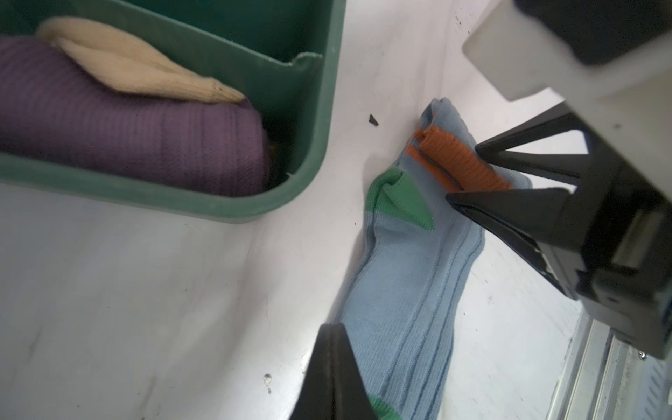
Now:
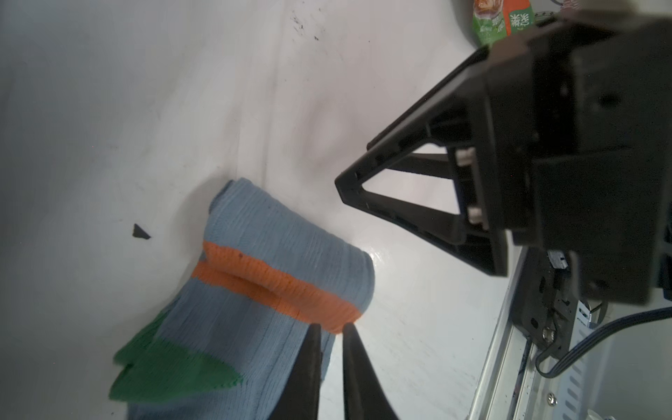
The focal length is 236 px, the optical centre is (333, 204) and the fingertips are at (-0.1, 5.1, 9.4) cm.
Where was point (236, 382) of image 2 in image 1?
[431, 228]
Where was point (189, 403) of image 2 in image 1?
[403, 230]
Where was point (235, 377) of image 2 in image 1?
[431, 223]
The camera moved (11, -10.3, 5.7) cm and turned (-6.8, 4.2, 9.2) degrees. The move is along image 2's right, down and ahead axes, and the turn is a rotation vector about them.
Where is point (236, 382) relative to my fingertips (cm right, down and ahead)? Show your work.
Match in image 1: (431, 228)
Lens distortion: small
Corrected for the turn = (431, 228) rotated by (6.8, -4.2, -9.2) degrees = (412, 186)
Shift in y = 186 − 382 = -196 px
Pixels from centre = 186 − 204 = -18 px
Depth = (focal length × move down − pixels from centre × move ahead) / shift = (236 × (-10.3) − (-18) × 5.7) / (-196) = (-2430.8 − (-102.6)) / (-196) = -2328.2 / (-196) = 11.9 cm
Right of the camera ≈ -4.9 cm
Down from the camera ≈ 8.4 cm
From the fingertips = (right, down, depth) − fingertips = (-4.9, 8.4, 11.9) − (-0.1, 5.1, 9.4) = (-4.8, 3.3, 2.5) cm
Would the fingertips close on that exact spot? no
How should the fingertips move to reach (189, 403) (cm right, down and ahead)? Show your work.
Match in image 1: (403, 230)
Lens distortion: small
Corrected for the turn = (403, 230) rotated by (6.8, -4.2, -9.2) degrees = (385, 192)
Shift in y = 192 − 403 = -211 px
Pixels from centre = 192 − 204 = -12 px
Depth = (focal length × move down − pixels from centre × move ahead) / shift = (236 × (-10.3) − (-12) × 5.7) / (-211) = (-2430.8 − (-68.4)) / (-211) = -2362.4 / (-211) = 11.2 cm
Right of the camera ≈ -6.9 cm
Down from the camera ≈ 8.9 cm
From the fingertips = (right, down, depth) − fingertips = (-6.9, 8.9, 11.2) − (-0.1, 5.1, 9.4) = (-6.8, 3.8, 1.8) cm
Would the fingertips close on that exact spot? no
